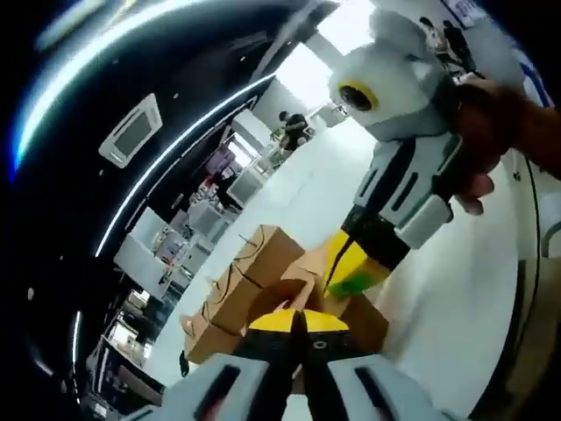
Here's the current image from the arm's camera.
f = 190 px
<question>How far does the camera sit from pixel (380, 296) in meters? Just the number.</question>
<answer>0.19</answer>
<question>Looking at this photo, what's the depth of pixel (176, 296) in meters? Just the number.</question>
<answer>3.61</answer>
<question>How far away does pixel (421, 213) sit from the point where this was shot in meters? Just the number.</question>
<answer>0.08</answer>
<question>How much farther away does pixel (290, 127) sit than pixel (227, 183) in meters? Just the number.</question>
<answer>0.75</answer>
